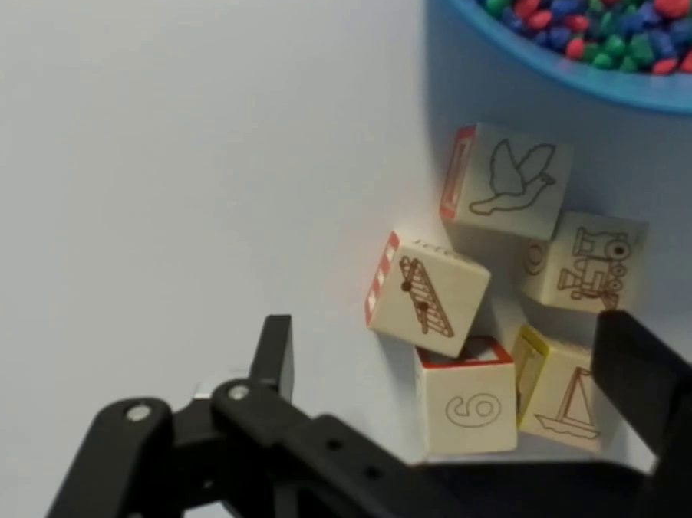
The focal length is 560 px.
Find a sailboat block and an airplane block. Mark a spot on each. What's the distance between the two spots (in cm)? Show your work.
Sailboat block: pixel (571, 398), depth: about 17.9 cm
Airplane block: pixel (429, 292), depth: about 17.3 cm
Offset in the image plane: about 5.8 cm
Depth offset = 17.9 - 17.3 = 0.6 cm
Total distance = sqrt(offset in the image plane^2 + depth offset^2) = sqrt(5.8^2 + 0.6^2) = 5.8 cm
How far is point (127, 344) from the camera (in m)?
0.21
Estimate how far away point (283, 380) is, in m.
0.13
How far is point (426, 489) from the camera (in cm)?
7.9
